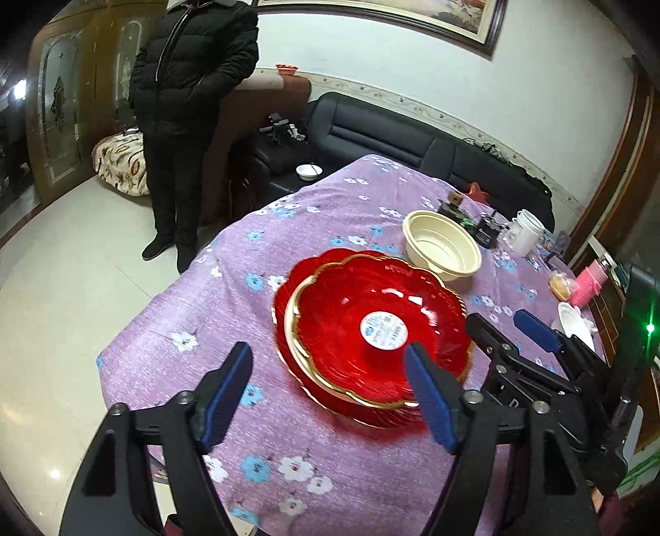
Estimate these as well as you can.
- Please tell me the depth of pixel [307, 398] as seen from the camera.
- around 0.21 metres
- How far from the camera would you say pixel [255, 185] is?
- around 1.27 metres
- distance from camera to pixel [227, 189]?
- around 1.37 metres
